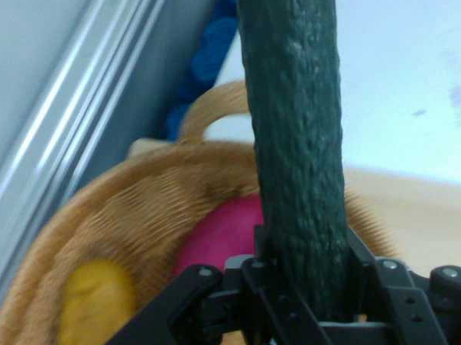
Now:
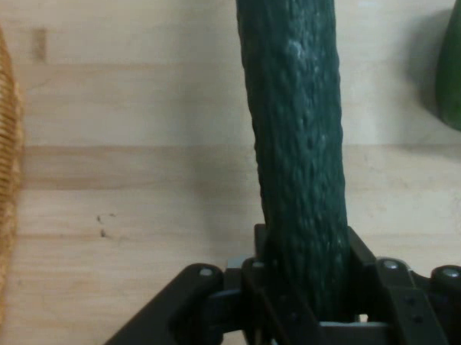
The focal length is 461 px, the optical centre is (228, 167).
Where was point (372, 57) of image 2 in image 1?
out of view
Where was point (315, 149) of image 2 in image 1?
moved
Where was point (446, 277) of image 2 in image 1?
on the gripper
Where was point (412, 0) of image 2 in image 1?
out of view
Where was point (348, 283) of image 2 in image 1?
moved
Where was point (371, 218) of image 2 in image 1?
out of view
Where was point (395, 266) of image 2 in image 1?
on the gripper
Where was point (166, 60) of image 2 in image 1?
out of view
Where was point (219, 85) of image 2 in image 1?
out of view
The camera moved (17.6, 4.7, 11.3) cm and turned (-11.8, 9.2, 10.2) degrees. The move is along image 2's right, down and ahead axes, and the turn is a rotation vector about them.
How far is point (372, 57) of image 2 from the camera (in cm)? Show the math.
In image 1: out of view, so can't triangulate
Depth ≈ 24.9 cm
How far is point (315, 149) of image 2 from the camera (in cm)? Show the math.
In image 1: it moved, so can't triangulate
Depth ≈ 13.7 cm
